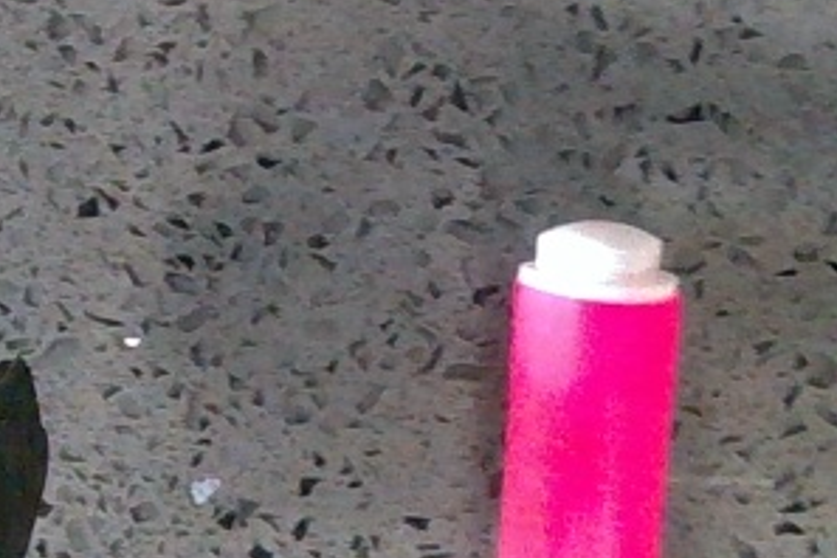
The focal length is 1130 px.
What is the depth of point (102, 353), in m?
0.116
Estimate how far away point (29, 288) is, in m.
0.117
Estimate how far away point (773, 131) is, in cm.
11.0
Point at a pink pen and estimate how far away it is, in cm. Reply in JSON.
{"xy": [584, 531], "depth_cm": 10.1}
